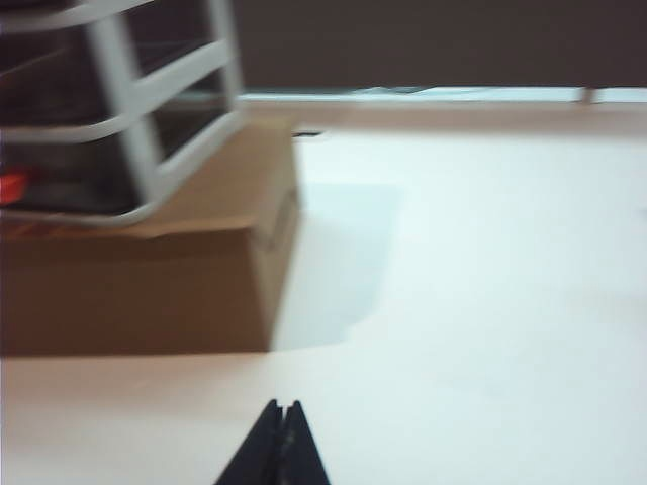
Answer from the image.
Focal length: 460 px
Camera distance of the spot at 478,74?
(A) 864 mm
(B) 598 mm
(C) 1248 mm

(B)

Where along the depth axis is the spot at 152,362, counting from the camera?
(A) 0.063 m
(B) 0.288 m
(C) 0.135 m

(B)

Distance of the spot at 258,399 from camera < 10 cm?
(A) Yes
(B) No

(B)

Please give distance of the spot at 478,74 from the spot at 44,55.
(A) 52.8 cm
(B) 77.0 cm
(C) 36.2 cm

(A)

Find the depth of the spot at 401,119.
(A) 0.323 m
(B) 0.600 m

(B)

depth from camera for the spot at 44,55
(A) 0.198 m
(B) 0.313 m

(A)

